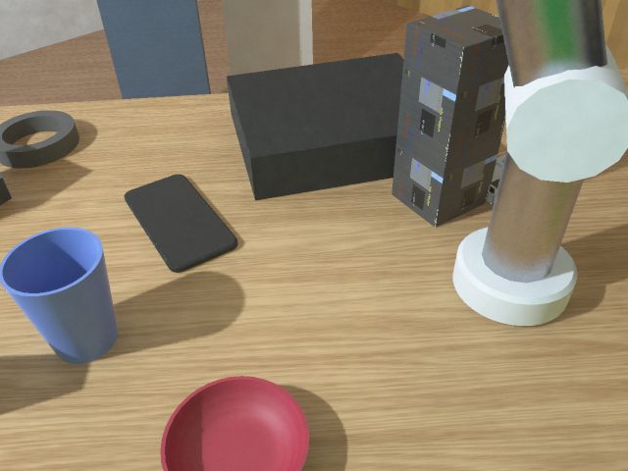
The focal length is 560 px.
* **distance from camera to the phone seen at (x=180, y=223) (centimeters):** 59.5
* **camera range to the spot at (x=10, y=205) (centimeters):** 63.9
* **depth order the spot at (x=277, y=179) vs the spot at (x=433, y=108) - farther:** spot at (x=277, y=179)
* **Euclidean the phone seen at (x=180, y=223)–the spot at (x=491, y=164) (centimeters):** 33.2
